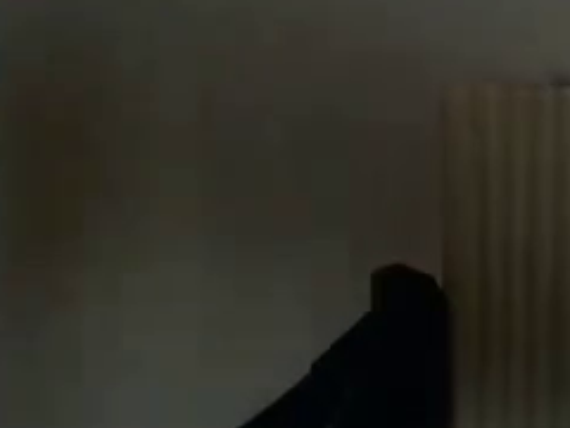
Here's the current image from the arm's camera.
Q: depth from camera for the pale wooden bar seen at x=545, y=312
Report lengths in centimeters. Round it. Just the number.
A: 9
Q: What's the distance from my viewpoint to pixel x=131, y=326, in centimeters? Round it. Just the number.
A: 13
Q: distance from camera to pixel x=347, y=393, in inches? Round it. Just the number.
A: 3
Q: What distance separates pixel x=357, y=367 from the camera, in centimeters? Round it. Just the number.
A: 8
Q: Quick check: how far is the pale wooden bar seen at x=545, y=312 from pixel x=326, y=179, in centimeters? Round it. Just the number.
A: 4
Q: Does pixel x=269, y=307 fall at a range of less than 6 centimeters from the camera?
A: No.
